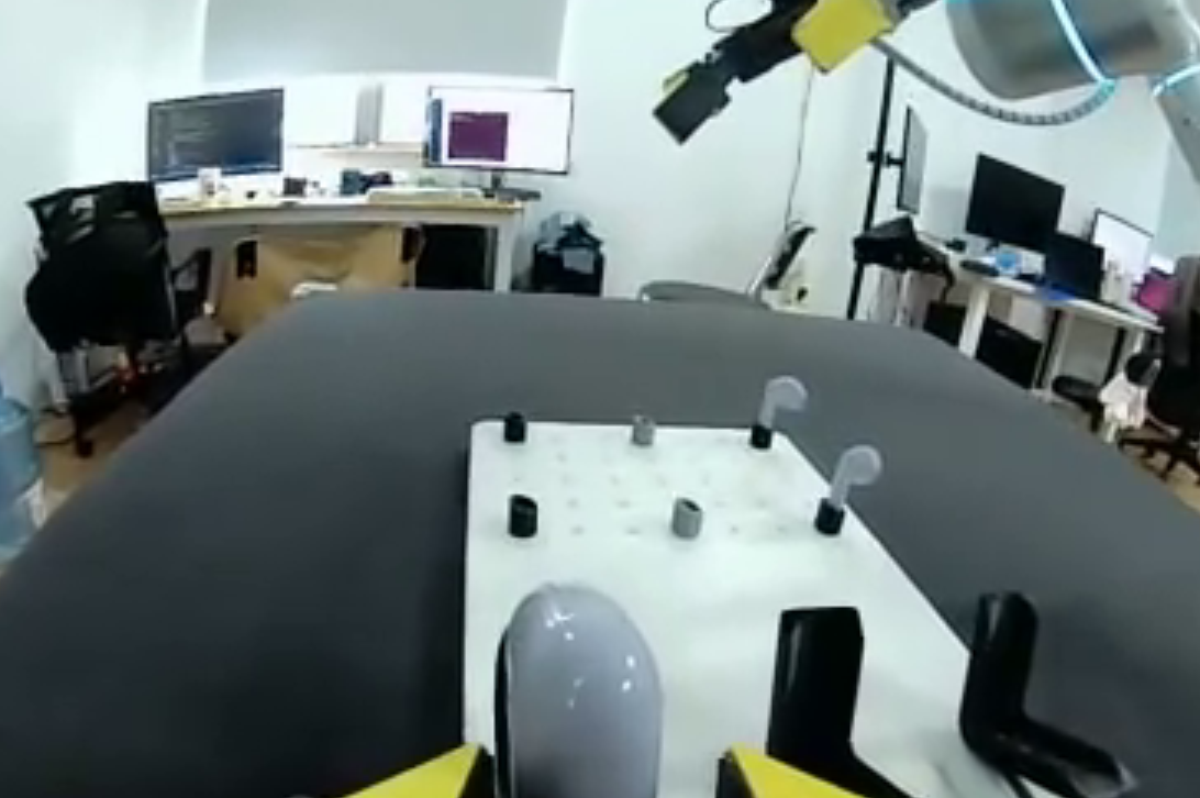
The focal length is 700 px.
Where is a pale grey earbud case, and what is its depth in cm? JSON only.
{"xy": [578, 746], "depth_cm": 9.7}
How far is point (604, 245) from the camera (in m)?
2.795
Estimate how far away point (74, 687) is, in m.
0.154
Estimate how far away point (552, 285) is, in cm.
252.0
